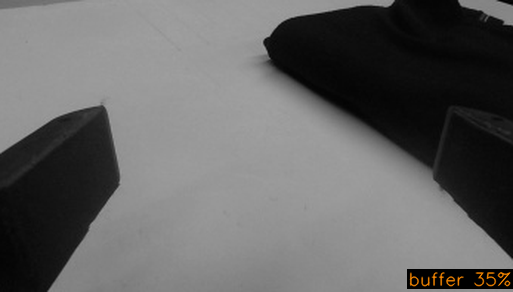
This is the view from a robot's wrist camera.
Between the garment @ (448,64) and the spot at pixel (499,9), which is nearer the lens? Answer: the garment @ (448,64)
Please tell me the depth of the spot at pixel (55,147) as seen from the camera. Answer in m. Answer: 0.067 metres
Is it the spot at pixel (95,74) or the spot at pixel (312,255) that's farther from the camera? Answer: the spot at pixel (95,74)
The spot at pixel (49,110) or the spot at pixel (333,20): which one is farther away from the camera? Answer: the spot at pixel (333,20)
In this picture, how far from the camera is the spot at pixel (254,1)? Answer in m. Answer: 0.398 metres
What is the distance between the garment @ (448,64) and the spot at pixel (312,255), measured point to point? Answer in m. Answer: 0.220 metres
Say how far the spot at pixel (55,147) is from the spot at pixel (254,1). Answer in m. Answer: 0.379 metres
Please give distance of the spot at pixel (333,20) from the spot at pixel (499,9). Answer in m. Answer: 0.358 metres
